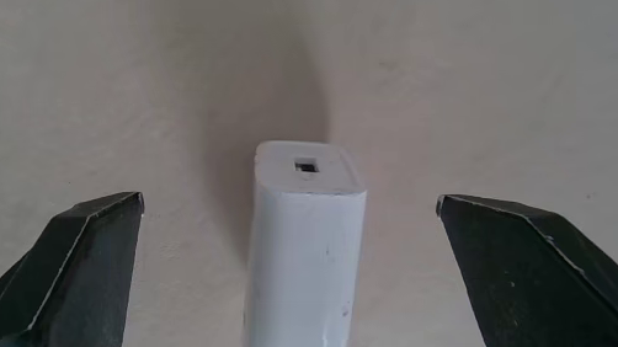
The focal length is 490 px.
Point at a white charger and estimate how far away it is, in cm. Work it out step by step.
Pixel: (305, 260)
Edge pixels: (249, 266), (357, 274)
Span in the image = √((357 − 249)² + (274 − 266)²) = 108 px
Actual span ≈ 2.5 cm
Depth = focal length × actual span ÷ span in the image = 490 × 2.5 ÷ 108 = 11.3 cm
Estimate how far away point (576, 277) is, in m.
0.066
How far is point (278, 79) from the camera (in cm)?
12.8
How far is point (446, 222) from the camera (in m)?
0.105
